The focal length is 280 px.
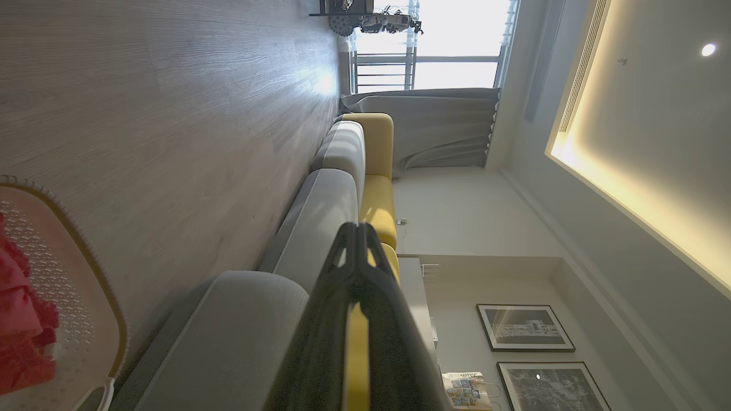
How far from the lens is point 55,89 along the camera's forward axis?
0.405m

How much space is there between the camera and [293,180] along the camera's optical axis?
1.617 meters

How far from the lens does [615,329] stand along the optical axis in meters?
2.055

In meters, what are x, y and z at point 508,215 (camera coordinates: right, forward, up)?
(1.659, 3.186, -0.212)

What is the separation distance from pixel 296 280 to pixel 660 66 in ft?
10.594

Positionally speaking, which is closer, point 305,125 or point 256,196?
point 256,196

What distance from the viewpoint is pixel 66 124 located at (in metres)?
0.423

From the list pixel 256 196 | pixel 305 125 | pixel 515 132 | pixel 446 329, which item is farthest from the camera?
pixel 515 132

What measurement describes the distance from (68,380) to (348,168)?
1.707 metres

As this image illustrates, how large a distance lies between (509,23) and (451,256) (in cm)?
306.4

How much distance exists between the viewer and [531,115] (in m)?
3.714

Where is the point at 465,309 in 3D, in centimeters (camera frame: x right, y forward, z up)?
(87.5, 238.3, -96.7)

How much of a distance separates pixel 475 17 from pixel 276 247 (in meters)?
3.726

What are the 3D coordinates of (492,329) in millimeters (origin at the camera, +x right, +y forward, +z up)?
(1054, 2260, -1086)

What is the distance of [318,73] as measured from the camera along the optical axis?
228.8cm

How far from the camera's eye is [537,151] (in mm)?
3609

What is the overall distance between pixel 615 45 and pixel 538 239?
6.620ft

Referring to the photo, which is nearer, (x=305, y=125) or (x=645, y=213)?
(x=305, y=125)

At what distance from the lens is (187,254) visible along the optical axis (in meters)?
0.721

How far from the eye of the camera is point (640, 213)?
7.725ft

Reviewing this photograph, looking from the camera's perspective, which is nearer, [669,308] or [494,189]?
[669,308]

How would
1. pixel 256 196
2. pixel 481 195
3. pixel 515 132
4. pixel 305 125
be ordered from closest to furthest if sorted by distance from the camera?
pixel 256 196 < pixel 305 125 < pixel 481 195 < pixel 515 132

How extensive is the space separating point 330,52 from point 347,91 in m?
0.766
